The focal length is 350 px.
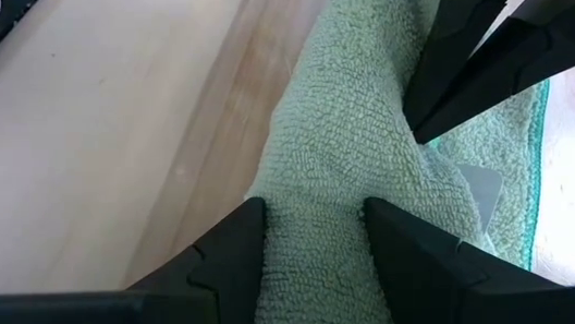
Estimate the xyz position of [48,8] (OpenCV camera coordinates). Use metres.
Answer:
(-0.079, -0.051, 0.115)

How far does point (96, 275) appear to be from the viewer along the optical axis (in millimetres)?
93

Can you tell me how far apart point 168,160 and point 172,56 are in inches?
1.50

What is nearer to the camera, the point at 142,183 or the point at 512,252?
the point at 142,183

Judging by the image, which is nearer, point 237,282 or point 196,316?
point 196,316

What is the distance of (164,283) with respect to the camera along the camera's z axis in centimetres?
5.8

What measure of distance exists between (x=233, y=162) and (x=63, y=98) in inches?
2.15

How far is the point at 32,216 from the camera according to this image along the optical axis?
94 mm

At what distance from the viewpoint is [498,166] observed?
13.6 cm

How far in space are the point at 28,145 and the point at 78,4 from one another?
52 mm

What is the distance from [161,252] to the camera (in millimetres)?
99

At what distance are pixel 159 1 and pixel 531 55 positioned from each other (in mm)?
122

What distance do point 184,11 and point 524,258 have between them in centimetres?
15.1

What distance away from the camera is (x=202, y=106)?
0.383 feet

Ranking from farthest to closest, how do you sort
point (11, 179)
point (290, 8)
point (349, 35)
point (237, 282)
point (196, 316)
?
point (290, 8) → point (349, 35) → point (11, 179) → point (237, 282) → point (196, 316)

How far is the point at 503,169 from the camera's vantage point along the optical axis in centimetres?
13.6

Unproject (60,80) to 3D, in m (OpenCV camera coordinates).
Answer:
(-0.070, -0.025, 0.108)

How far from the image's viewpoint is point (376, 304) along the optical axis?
9.5 centimetres

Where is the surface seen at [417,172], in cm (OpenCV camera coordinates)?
(4.1, 0.3, 11.1)

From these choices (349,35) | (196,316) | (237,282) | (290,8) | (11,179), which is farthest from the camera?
(290,8)

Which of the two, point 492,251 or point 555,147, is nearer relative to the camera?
point 492,251

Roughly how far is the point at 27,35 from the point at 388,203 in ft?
0.40

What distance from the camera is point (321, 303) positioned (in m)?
0.09
